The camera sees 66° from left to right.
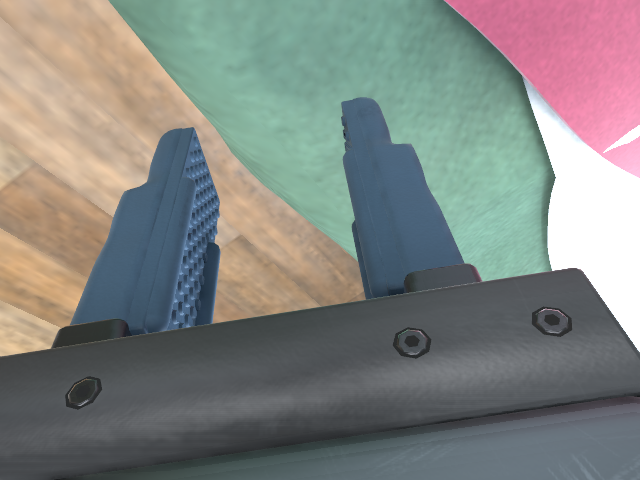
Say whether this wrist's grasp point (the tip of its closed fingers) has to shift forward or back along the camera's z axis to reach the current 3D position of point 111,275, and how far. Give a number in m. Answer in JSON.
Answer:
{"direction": "back", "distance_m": 0.055}

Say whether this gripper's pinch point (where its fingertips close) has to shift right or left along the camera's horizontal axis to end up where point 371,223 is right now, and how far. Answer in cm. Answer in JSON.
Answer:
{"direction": "right", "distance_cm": 2.4}

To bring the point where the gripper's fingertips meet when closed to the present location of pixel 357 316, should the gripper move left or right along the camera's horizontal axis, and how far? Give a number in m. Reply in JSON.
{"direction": "right", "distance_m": 0.018}

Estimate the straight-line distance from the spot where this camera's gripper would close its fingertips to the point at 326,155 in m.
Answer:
0.08

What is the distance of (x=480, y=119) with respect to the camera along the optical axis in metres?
0.24

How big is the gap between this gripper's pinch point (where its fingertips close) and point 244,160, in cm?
13.1

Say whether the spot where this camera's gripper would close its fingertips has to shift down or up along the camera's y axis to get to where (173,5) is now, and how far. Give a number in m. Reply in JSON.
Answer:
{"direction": "up", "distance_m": 0.052}

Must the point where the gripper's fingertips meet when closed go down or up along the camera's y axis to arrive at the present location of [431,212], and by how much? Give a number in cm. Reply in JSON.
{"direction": "down", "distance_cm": 2.1}

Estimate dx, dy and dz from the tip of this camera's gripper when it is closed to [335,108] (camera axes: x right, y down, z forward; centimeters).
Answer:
(2.0, -3.0, 5.7)

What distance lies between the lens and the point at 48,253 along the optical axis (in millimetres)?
967

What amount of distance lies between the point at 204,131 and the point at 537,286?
2.936 feet

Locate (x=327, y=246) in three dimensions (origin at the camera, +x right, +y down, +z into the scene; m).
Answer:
(0.019, 0.016, 1.220)

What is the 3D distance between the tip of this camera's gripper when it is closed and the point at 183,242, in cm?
5.5

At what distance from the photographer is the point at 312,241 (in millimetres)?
1191

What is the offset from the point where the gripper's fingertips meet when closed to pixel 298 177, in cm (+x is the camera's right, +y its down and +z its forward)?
(0.2, -0.6, 10.0)

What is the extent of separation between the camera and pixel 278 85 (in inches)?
7.60

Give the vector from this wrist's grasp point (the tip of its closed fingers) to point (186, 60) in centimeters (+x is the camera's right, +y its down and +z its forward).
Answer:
(-3.8, -4.3, 3.8)

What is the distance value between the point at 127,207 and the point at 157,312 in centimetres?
3.6

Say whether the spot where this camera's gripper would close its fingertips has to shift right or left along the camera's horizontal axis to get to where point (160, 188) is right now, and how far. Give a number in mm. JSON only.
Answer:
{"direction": "left", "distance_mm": 25}

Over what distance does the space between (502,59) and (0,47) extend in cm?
75.7
